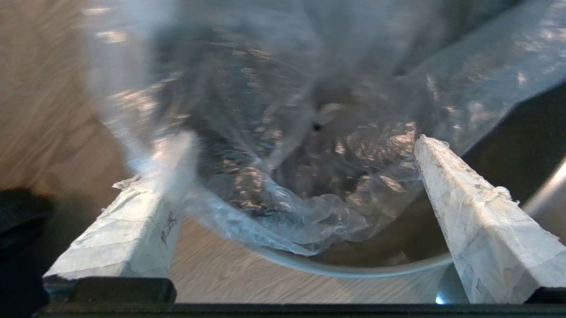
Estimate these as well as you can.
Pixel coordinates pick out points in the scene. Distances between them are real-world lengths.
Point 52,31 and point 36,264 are 36.6cm apart.
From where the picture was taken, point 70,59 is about 42.3cm away.
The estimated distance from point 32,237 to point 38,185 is 8.1cm.
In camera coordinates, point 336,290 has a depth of 46.0cm.
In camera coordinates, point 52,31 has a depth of 41.8cm.
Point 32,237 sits 44.1cm from the camera.
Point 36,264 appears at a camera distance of 45.5cm.
